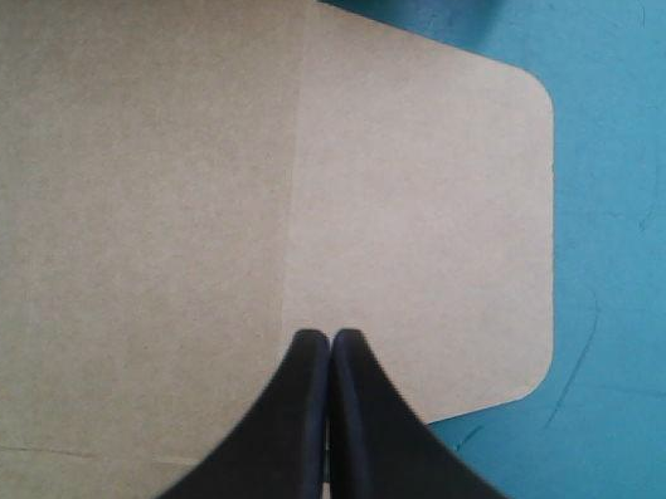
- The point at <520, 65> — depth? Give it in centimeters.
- 24.2 centimeters
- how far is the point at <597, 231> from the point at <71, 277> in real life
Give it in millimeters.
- 195 millimeters
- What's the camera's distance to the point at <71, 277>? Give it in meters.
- 0.230 meters
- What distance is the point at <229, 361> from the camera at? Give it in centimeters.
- 22.7 centimeters
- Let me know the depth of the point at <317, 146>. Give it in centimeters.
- 23.8 centimeters
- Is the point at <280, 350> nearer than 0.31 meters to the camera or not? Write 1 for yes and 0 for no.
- 1
